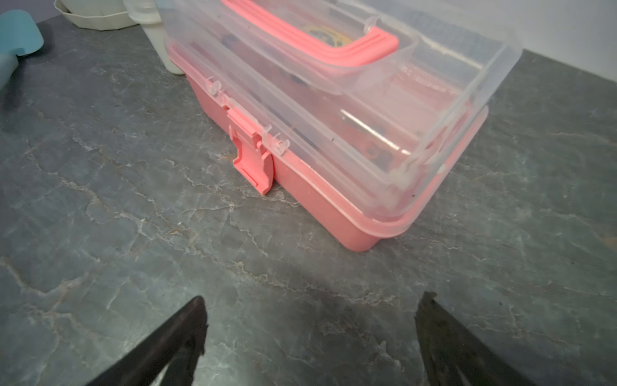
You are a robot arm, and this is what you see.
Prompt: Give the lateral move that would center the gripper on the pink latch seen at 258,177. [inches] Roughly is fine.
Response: That's 2 inches left.

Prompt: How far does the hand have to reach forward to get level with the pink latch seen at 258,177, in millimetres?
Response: That'd be 138 millimetres.

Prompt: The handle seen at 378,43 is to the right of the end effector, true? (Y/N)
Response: Y

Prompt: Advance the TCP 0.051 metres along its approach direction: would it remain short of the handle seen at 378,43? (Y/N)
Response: Y

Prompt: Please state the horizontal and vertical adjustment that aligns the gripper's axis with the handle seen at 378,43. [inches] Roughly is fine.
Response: Shift 2 inches right and 4 inches up.

